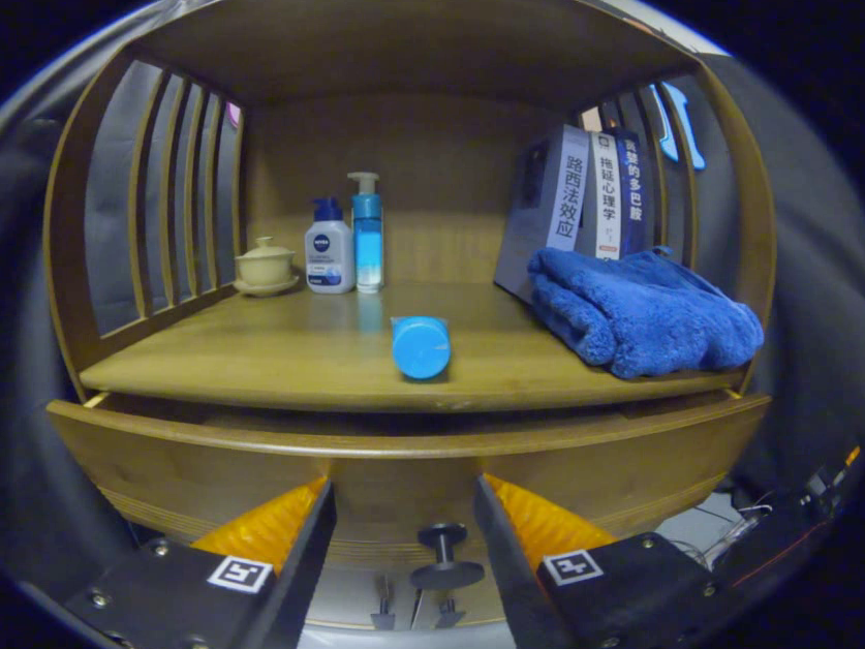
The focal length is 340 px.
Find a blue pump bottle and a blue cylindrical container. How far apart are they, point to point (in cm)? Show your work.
Blue pump bottle: at (367, 232), depth: about 40.4 cm
Blue cylindrical container: at (421, 346), depth: about 17.6 cm
Difference in the image plane: about 18.3 cm
Depth difference = 40.4 - 17.6 = 22.8 cm
Total distance = sqrt(difference in the image plane^2 + depth difference^2) = sqrt(18.3^2 + 22.8^2) = 29.2 cm
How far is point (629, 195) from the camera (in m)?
0.282
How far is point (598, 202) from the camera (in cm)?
29.4
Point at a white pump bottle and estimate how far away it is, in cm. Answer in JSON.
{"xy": [329, 248], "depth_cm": 39.7}
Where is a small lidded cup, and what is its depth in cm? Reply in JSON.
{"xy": [265, 267], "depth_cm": 39.0}
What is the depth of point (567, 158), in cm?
27.7
